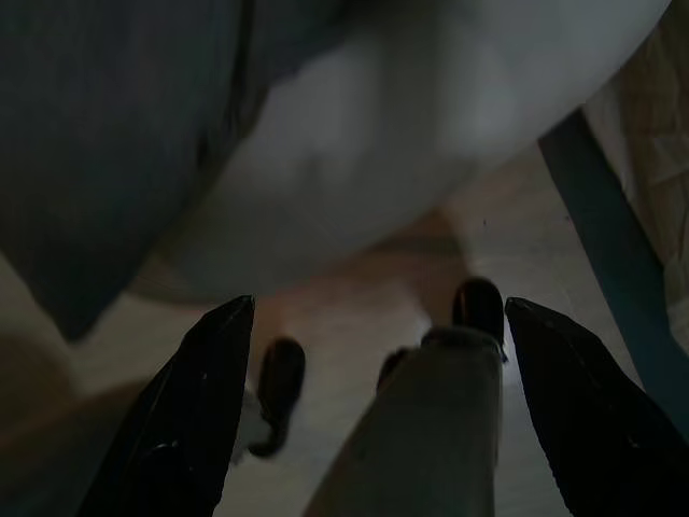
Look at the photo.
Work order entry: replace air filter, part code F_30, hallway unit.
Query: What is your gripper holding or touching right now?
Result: Nothing that can be seen
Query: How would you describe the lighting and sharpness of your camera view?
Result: Very dark and blurry
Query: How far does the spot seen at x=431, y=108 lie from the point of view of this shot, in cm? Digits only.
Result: 15.8
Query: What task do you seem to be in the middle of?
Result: No clear task is visible; the gripper is just pointed down at the floor near someone's feet.
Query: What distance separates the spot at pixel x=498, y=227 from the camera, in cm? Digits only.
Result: 60.9
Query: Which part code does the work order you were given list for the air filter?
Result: The work order lists part code F_30 for the air filter.
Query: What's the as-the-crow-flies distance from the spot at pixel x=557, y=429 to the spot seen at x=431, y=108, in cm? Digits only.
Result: 11.4
